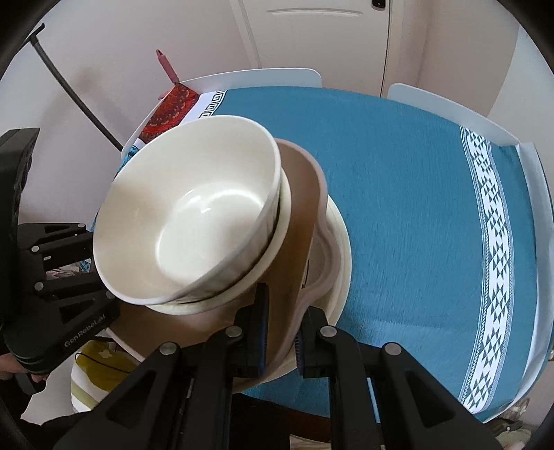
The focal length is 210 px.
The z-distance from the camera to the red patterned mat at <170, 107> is 278 mm.
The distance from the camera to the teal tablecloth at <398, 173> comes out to 195 mm.
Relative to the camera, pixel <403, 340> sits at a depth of 139 mm.
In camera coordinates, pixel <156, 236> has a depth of 152 mm.
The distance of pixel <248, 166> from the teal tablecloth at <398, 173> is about 159 mm.
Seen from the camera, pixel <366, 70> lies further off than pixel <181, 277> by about 676 mm.
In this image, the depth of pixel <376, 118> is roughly 225 mm.
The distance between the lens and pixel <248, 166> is 139 mm.
